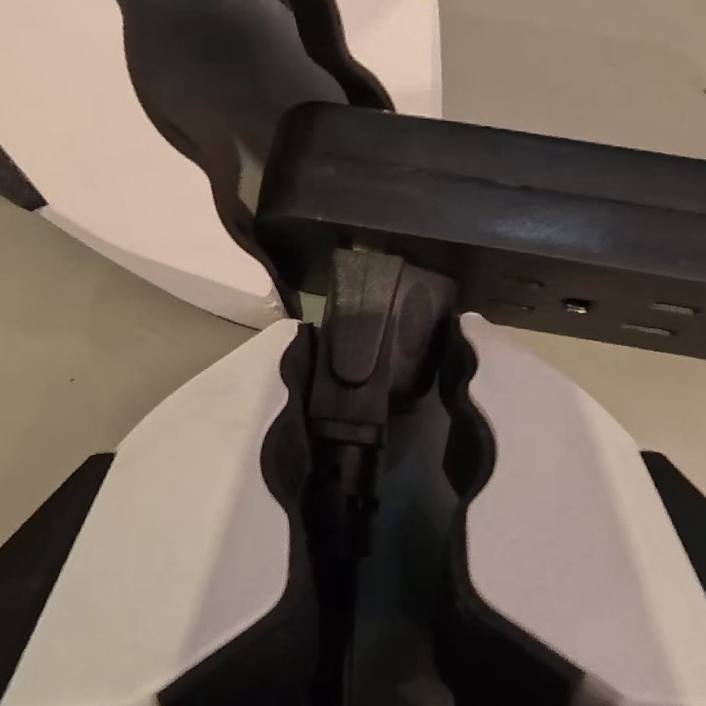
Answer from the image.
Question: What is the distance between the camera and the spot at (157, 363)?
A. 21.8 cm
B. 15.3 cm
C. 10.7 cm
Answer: B

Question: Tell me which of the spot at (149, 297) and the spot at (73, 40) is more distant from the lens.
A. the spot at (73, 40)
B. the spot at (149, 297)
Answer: B

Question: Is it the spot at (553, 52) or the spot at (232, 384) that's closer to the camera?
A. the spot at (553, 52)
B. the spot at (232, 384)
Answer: B

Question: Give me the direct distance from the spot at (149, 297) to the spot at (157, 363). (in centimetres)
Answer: 1.6 cm

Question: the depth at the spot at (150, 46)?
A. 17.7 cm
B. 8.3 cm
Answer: A

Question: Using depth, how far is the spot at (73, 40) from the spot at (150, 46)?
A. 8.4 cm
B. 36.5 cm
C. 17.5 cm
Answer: A

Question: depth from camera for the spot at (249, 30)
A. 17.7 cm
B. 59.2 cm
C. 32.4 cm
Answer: A

